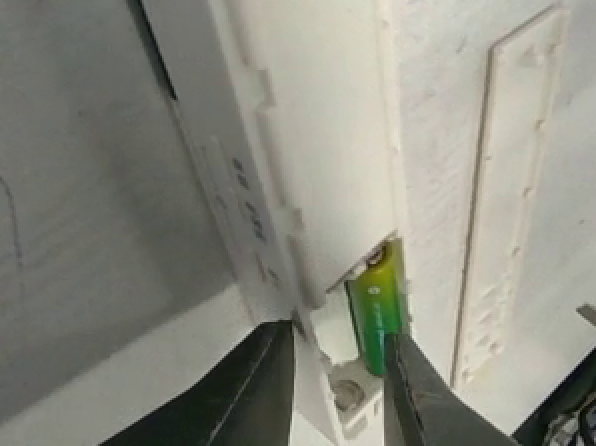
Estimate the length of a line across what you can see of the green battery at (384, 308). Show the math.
Actual size ≈ 1.1 cm
Edges: (350, 311), (404, 307)
Size in the image = √((404 - 350)² + (311 - 307)²) = 54 px
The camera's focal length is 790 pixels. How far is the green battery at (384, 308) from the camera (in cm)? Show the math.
Distance = focal length × actual size / size in the image = 790 × 1.1 / 54 = 16.1 cm
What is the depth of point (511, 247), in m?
0.26
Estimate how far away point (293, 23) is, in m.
0.10
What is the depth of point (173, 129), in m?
0.12
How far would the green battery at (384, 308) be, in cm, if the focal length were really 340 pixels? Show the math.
Distance = focal length × actual size / size in the image = 340 × 1.1 / 54 = 6.9 cm
